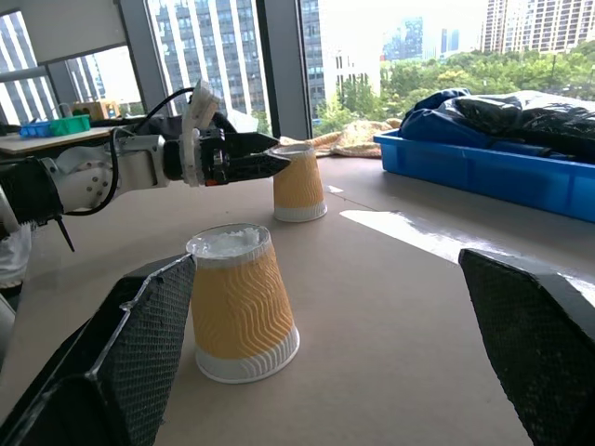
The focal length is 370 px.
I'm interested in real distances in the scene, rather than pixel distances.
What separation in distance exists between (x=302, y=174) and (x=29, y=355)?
1.052ft

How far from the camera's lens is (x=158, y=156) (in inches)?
16.60

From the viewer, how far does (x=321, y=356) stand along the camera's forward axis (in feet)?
0.785

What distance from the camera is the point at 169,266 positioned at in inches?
3.45

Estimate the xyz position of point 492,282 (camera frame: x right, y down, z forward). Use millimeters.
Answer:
(47, 14, 85)

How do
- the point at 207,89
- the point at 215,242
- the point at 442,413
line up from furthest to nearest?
the point at 207,89 > the point at 215,242 > the point at 442,413

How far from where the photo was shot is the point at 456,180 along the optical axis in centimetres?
51.2

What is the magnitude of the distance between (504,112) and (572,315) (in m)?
0.497

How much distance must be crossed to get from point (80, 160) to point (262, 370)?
306 millimetres

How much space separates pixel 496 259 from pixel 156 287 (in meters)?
0.077

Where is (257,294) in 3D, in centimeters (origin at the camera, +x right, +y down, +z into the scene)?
(-2.1, 4.5, 22.9)

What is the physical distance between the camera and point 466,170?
1.609 feet

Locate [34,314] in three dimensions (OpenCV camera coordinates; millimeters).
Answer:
(-235, 85, 333)

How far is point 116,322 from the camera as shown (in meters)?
0.065

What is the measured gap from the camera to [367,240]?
385mm

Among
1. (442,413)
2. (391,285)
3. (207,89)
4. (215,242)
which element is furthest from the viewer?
(207,89)

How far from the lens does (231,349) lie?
22.7 cm

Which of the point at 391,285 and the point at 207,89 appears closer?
the point at 391,285

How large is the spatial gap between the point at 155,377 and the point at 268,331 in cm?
16.5

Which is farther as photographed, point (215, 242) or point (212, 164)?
point (212, 164)

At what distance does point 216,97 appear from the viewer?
0.404m

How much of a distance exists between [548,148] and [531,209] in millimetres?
74

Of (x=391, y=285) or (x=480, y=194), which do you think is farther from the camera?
(x=480, y=194)
